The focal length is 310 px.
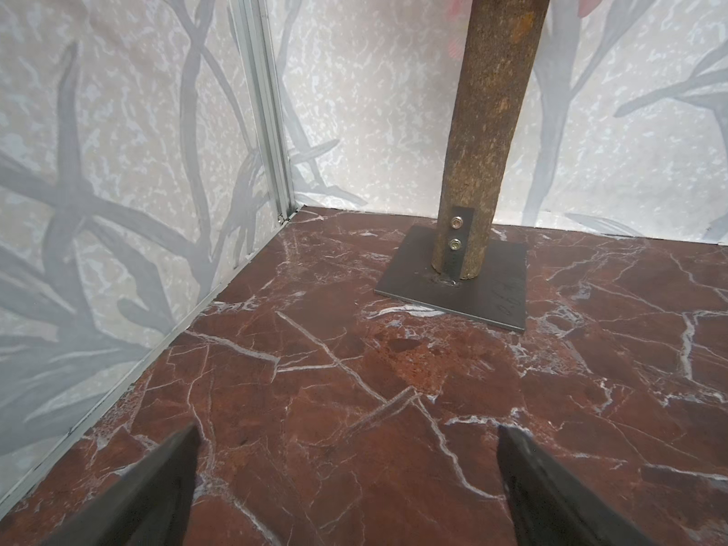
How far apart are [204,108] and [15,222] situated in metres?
0.222

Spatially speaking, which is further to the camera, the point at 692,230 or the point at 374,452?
the point at 692,230

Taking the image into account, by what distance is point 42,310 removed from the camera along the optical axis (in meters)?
0.232

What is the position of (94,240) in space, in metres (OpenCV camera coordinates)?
(-0.245, -0.028, 0.263)

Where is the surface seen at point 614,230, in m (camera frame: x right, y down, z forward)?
(0.338, -0.054, 0.437)

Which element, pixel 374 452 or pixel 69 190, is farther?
pixel 69 190

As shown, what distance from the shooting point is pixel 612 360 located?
10.04 inches

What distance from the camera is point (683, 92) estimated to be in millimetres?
350

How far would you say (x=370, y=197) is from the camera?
0.506 m

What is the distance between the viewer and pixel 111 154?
26.7 centimetres

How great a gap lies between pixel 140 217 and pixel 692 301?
542 mm

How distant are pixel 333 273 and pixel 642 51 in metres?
0.396

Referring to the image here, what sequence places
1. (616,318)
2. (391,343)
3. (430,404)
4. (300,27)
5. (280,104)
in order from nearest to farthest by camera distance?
1. (430,404)
2. (391,343)
3. (616,318)
4. (300,27)
5. (280,104)

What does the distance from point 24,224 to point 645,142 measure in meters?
0.619

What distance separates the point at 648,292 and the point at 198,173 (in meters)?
0.502

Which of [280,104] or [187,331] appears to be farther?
[280,104]

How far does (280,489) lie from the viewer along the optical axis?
0.184 m

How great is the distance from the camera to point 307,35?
403mm

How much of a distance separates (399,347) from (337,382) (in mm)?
61

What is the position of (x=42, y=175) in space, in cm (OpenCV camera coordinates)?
(-25.0, -7.1, 22.2)

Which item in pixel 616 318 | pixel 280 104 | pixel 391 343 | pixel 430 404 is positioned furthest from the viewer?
pixel 280 104

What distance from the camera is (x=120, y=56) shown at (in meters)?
0.263

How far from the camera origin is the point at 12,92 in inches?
7.89
